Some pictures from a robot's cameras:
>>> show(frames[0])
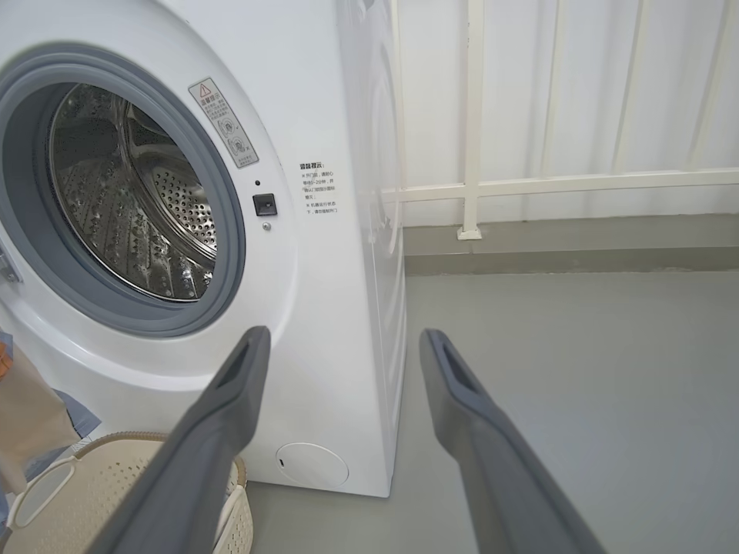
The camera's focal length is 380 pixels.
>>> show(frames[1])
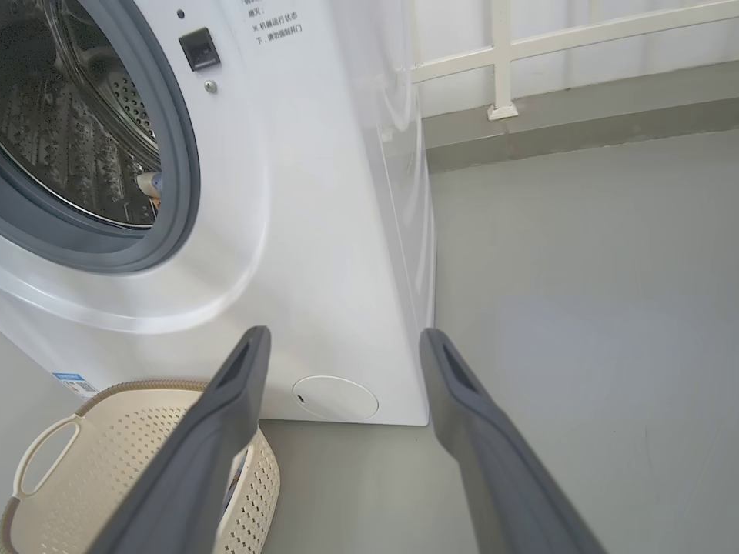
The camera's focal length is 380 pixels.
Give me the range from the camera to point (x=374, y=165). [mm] 267 mm.
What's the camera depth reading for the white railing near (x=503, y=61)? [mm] 908 mm.
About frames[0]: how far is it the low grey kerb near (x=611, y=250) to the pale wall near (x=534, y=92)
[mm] 463 mm.
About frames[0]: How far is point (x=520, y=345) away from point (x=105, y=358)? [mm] 790 mm.
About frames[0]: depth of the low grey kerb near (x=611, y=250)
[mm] 1040 mm.
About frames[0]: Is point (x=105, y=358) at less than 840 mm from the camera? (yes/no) Yes.
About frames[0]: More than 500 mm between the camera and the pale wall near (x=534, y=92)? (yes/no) Yes.
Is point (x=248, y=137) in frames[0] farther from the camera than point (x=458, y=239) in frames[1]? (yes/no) No.
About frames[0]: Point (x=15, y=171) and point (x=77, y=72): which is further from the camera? Point (x=15, y=171).
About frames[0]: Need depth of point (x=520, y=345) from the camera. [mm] 846 mm.
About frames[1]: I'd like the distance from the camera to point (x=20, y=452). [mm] 605 mm.
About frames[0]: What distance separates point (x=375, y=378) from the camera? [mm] 439 mm.
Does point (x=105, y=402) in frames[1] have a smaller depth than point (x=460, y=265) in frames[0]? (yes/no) Yes.
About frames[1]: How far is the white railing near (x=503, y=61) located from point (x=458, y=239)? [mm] 477 mm.
